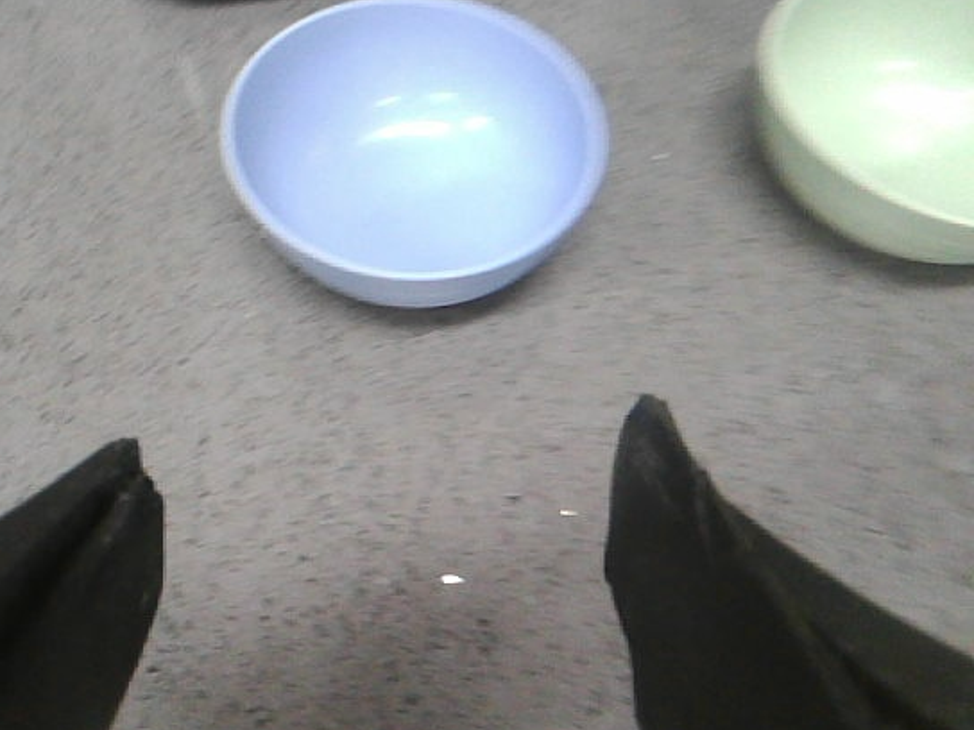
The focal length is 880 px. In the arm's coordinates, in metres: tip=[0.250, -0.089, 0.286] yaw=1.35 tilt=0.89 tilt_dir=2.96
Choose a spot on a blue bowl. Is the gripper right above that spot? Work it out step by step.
Blue bowl: at (414, 138)
Spot straight below the gripper: (408, 720)
Gap right in the image: about 0.000 m
Gap up in the image: about 0.217 m
Image right, in the arm's axes = (cos(yaw), sin(yaw)) = (cos(1.35), sin(1.35)) = (0.219, 0.976)
Image up, in the arm's axes = (-sin(yaw), cos(yaw)) = (-0.976, 0.219)
Move = gap right * image right + gap up * image up = 0.000 * (0.219, 0.976) + 0.217 * (-0.976, 0.219) = (-0.212, 0.048) m
Goal = tip + move = (0.250, -0.089) + (-0.212, 0.048) = (0.038, -0.041) m
Length of the move = sqrt((-0.212)^2 + 0.048^2) = 0.217 m
Lined up (within 0.02 m)? 0.217 >= 0.02, so no
